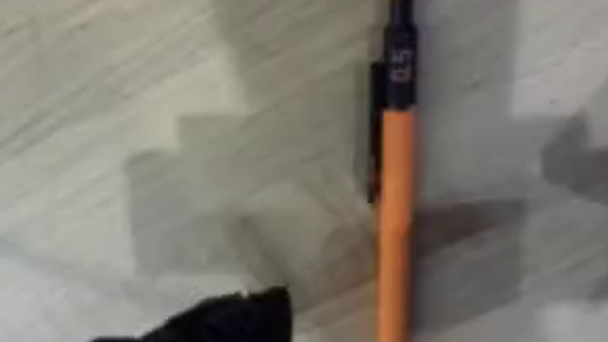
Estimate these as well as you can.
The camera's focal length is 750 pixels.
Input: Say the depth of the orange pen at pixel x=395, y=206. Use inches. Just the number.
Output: 9.2
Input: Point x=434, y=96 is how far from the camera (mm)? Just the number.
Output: 233
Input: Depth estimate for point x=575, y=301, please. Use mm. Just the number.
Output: 262
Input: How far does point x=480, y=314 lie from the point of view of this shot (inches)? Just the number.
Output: 10.3
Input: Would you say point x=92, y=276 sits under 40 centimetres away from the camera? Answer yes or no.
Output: yes
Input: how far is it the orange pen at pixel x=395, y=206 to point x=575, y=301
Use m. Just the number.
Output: 0.081
